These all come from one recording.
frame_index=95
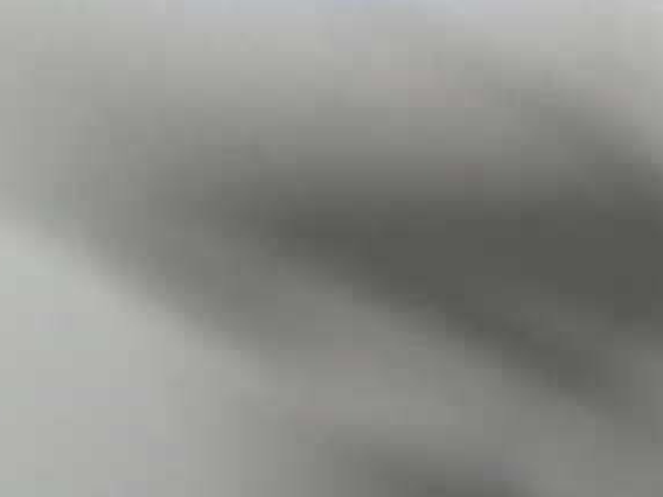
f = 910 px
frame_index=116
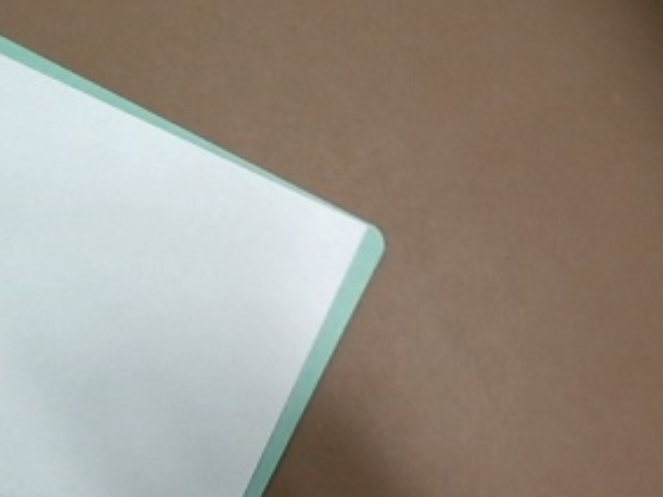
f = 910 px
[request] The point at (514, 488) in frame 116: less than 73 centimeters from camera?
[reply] Yes
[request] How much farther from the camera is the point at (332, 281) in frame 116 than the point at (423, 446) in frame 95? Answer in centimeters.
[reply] 24.7 centimeters
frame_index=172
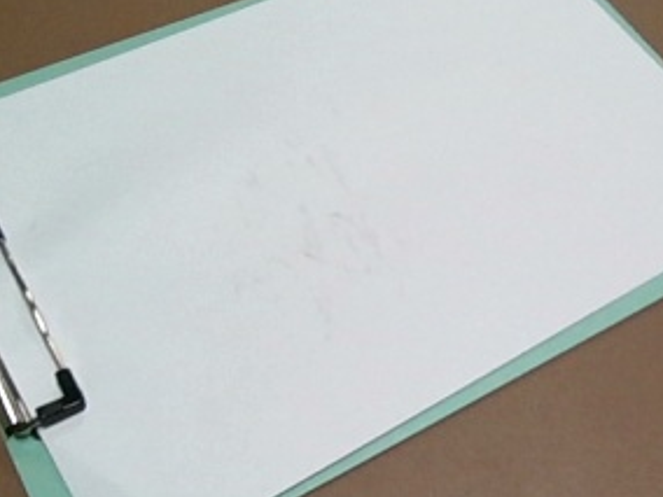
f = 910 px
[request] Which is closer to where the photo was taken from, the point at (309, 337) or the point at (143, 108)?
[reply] The point at (309, 337)
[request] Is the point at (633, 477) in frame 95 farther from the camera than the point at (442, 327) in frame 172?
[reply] No
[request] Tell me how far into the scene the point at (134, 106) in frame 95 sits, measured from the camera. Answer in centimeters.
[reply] 15.0 centimeters
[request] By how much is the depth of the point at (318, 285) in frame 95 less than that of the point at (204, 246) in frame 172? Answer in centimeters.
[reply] 20.9 centimeters
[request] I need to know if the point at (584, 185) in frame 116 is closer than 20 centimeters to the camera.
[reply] No
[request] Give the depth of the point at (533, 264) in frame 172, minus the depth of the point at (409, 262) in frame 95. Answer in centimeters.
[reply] 20.0 centimeters
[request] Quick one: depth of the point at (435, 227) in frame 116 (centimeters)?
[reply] 40.0 centimeters
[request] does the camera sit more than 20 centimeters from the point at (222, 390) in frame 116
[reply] Yes
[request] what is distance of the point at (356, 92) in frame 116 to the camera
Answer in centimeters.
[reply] 40.8 centimeters
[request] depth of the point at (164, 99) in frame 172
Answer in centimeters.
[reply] 40.1 centimeters
